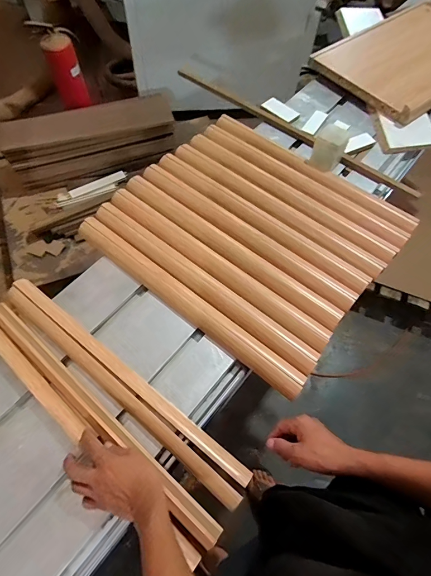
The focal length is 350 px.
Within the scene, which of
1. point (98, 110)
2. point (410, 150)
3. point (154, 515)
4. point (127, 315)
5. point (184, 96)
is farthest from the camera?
point (184, 96)

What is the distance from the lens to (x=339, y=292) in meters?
0.71

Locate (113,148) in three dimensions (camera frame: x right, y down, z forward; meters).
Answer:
(-0.505, -0.691, 1.754)

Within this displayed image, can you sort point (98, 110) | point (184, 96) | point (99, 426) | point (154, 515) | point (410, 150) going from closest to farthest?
point (154, 515)
point (99, 426)
point (410, 150)
point (98, 110)
point (184, 96)

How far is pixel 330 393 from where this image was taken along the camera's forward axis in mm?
1466

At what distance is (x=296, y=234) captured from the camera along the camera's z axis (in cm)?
75.8

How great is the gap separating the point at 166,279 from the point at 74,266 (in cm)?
102.4

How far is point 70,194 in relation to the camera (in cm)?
174.7

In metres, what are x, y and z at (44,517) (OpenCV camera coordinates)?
(-0.258, 0.346, 0.536)

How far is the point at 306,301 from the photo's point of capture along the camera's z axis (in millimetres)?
696

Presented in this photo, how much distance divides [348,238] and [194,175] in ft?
1.25

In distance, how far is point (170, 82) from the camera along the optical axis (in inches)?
77.75

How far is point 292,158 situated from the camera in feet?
2.88

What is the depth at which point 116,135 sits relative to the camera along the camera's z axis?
172.7 cm

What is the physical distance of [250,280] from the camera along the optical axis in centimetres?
71.2

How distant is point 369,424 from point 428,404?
26.3 centimetres

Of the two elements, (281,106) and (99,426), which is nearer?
(99,426)

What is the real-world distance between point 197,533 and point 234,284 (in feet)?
1.36

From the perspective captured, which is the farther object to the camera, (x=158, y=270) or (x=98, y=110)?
(x=98, y=110)

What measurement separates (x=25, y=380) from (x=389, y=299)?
1463 mm

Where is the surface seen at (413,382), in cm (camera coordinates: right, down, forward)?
(82.5, 39.6, 147.8)

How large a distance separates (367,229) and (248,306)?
325 millimetres

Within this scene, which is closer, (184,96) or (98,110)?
(98,110)
